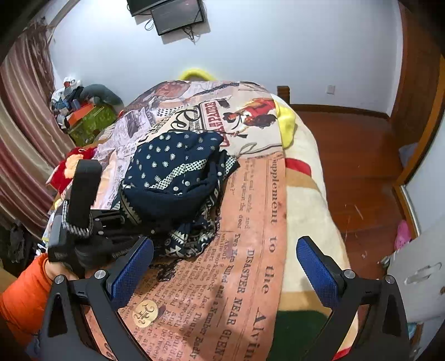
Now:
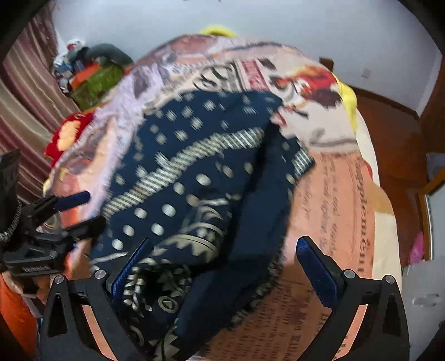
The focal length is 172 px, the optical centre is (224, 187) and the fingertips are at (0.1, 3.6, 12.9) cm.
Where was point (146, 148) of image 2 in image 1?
[141, 172]
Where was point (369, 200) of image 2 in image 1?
[281, 179]
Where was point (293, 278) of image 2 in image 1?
[226, 228]
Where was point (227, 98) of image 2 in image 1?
[190, 139]
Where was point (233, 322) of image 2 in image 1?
[189, 256]
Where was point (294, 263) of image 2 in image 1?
[226, 219]
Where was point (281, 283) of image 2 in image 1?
[219, 233]
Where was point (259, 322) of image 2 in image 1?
[206, 257]
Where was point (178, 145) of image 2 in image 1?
[161, 169]
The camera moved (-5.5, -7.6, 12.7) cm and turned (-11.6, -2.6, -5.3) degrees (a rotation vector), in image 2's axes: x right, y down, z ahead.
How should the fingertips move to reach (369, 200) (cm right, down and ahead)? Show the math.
In image 1: (281, 179)
Lens distortion: too large to triangulate
Estimated depth ~ 14.6 cm
Right of the camera ~ 17.0 cm
Down from the camera ~ 1.5 cm
From the fingertips = (right, down, depth) - fingertips = (17.0, 1.5, 14.6) - (0.1, 3.6, 12.9) = (16.9, -2.1, 1.7) cm
Between the fingers? no
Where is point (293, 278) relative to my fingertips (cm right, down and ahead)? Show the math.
In image 1: (226, 228)
Lens distortion: too large to triangulate
Estimated depth ~ 13.7 cm
Right of the camera ~ 6.5 cm
Down from the camera ~ 8.6 cm
From the fingertips = (right, down, depth) - fingertips = (6.5, 8.6, 13.7) - (0.1, 3.6, 12.9) = (6.4, 5.0, 0.8) cm
Between the fingers? no
